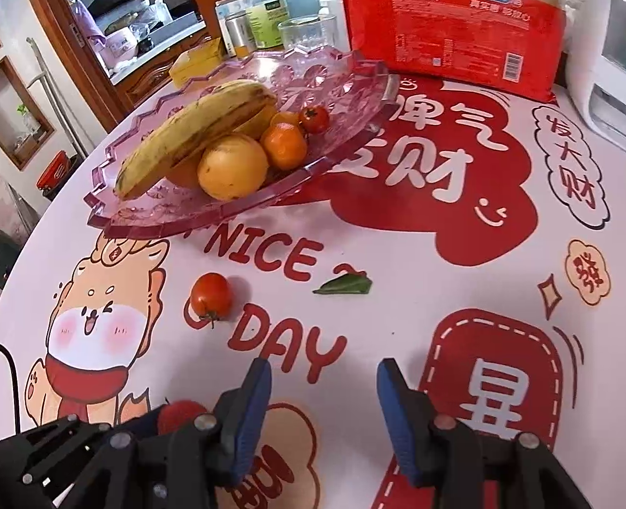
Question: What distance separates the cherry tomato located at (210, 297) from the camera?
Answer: about 170 mm

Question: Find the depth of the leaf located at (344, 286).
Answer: about 180 mm

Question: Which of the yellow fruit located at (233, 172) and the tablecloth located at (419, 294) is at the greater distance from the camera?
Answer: the yellow fruit

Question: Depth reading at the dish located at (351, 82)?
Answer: about 241 mm

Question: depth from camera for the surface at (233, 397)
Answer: about 88 mm

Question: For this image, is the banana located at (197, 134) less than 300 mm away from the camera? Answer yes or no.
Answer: yes

